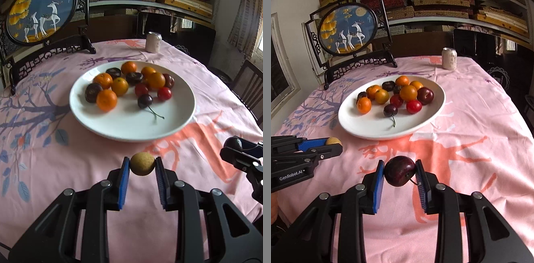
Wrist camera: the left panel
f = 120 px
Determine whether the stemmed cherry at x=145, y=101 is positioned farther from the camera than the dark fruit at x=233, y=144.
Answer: Yes.
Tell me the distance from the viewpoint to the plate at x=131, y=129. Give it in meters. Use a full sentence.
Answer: The distance from the camera to the plate at x=131, y=129 is 0.206 m.
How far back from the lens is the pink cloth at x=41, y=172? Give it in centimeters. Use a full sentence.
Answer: The pink cloth at x=41, y=172 appears at a camera distance of 15.8 cm.
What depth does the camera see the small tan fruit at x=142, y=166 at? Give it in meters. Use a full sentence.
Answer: The camera is separated from the small tan fruit at x=142, y=166 by 0.110 m.
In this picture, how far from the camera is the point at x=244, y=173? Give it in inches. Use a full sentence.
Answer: Relative to the camera, the point at x=244, y=173 sits at a depth of 5.8 in.
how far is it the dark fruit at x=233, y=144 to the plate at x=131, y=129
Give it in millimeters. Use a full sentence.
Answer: Measured in 3D, the distance from the dark fruit at x=233, y=144 to the plate at x=131, y=129 is 154 mm.
